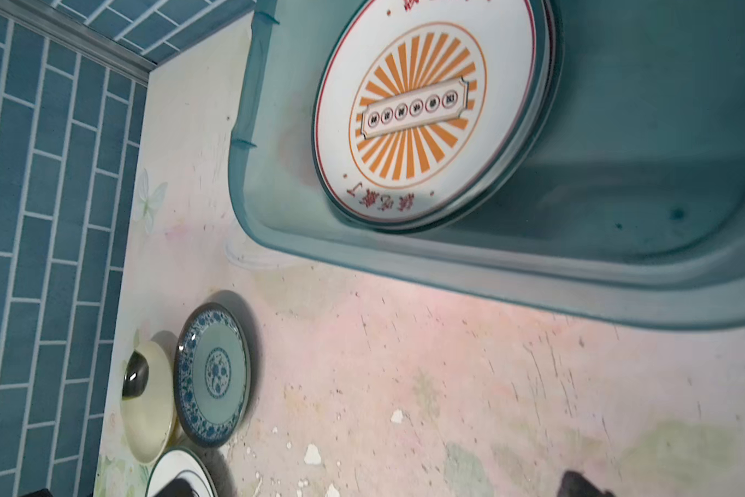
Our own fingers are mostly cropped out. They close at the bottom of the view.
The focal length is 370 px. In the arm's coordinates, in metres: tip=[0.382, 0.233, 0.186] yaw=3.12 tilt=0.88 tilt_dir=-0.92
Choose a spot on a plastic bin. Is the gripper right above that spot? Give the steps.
Plastic bin: at (689, 207)
Spot straight below the gripper: (532, 410)
Error right in the image: about 0.088 m
Error up in the image: about 0.105 m
Image right, in the arm's axes = (cos(yaw), sin(yaw)) = (cos(3.12), sin(3.12)) = (-1.000, 0.022)
Image up, in the arm's axes = (-sin(yaw), cos(yaw)) = (-0.022, -1.000)
Move = error right * image right + error up * image up = 0.088 * (-1.000, 0.022) + 0.105 * (-0.022, -1.000) = (-0.090, -0.103) m
New position = tip + move = (0.382, 0.233) + (-0.090, -0.103) = (0.292, 0.130) m
Length of the move = sqrt((-0.090)^2 + (-0.103)^2) = 0.137 m
Lined up (within 0.02 m)? 0.137 >= 0.02, so no
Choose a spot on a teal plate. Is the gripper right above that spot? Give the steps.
Teal plate: at (212, 357)
Spot straight below the gripper: (532, 410)
Error right in the image: about -0.351 m
Error up in the image: about 0.025 m
Image right, in the arm's axes = (cos(yaw), sin(yaw)) = (cos(3.12), sin(3.12)) = (-1.000, 0.022)
Image up, in the arm's axes = (-sin(yaw), cos(yaw)) = (-0.022, -1.000)
Move = error right * image right + error up * image up = -0.351 * (-1.000, 0.022) + 0.025 * (-0.022, -1.000) = (0.350, -0.033) m
New position = tip + move = (0.382, 0.233) + (0.350, -0.033) = (0.732, 0.200) m
Length of the move = sqrt(0.350^2 + (-0.033)^2) = 0.352 m
Lined up (within 0.02 m)? 0.352 >= 0.02, so no
